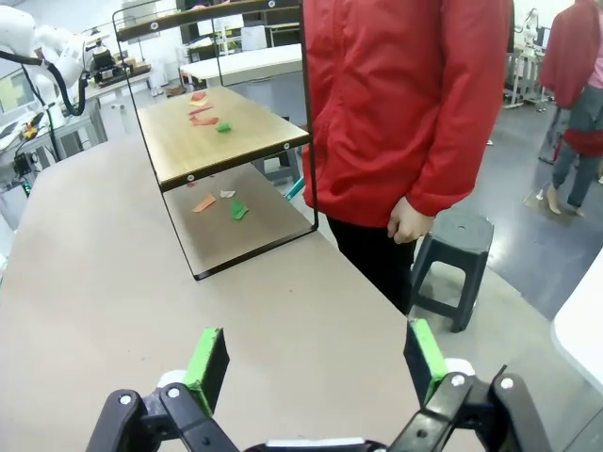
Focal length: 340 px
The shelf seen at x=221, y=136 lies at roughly 18in from the camera.
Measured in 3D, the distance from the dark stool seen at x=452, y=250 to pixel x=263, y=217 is 33in.
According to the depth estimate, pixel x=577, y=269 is 57in from the camera.
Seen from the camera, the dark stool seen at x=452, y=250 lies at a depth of 45in.
